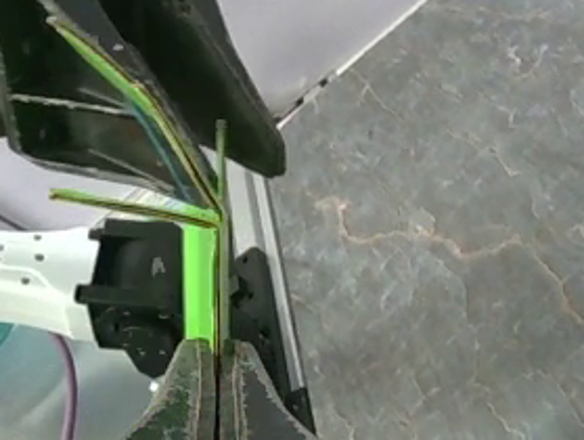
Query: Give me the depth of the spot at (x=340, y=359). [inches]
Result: Around 21.8in.
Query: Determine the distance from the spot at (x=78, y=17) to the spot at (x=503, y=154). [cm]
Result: They're about 37.4cm apart.
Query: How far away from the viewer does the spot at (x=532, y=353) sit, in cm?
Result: About 45.9cm.
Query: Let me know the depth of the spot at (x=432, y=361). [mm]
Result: Depth: 503mm.
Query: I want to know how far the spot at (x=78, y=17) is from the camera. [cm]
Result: Its depth is about 23.7cm.
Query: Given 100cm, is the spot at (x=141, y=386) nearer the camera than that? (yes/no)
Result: Yes
